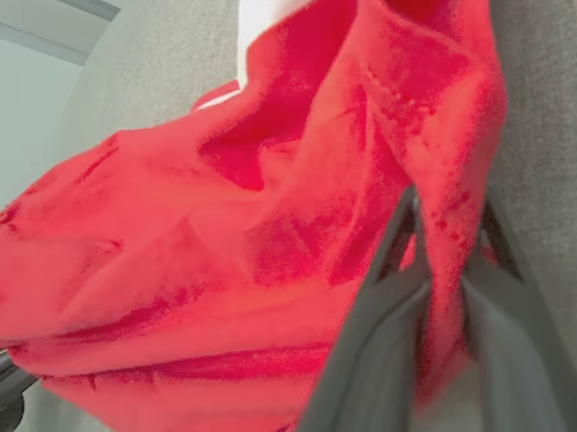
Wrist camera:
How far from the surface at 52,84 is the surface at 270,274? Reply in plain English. Around 104.1 cm.
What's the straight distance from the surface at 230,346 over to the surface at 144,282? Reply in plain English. About 4.1 cm, straight-line.
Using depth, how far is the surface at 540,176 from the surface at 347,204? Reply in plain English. 4.5 cm or so.
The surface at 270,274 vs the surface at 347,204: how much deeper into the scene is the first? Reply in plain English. Roughly 2.3 cm.
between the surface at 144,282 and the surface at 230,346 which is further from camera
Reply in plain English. The surface at 144,282.
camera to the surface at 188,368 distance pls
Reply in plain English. It's about 17.5 cm away.
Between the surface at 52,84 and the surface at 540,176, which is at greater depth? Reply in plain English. The surface at 52,84 sits farther back.
